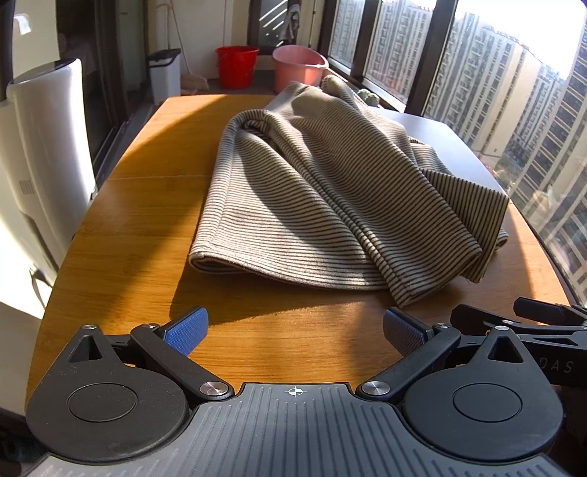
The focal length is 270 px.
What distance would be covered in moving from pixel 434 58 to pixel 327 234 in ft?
4.47

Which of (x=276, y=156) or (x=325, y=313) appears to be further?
(x=276, y=156)

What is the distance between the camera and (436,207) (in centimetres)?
22.4

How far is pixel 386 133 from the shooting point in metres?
0.33

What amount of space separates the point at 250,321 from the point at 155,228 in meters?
0.14

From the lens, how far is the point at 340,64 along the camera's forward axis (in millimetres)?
1926

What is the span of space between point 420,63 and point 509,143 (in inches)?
24.32

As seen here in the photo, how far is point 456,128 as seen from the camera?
1077 millimetres

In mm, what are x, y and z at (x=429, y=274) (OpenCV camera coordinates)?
(118, 27, 218)

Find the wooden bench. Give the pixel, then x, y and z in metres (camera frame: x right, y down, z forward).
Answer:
(147, 257), at (-0.133, 0.012, 0.221)

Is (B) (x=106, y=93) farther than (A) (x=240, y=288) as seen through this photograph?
Yes

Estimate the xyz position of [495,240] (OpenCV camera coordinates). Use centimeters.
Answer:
(17.6, -0.3, 19.3)

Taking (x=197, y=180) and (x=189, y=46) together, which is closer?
(x=197, y=180)

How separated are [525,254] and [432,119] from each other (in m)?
1.21

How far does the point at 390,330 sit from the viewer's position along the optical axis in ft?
0.41

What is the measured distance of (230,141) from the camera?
314mm

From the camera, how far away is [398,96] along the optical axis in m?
1.41

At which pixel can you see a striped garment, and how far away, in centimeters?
(312, 191), 26.0 centimeters

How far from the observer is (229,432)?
0.05 metres
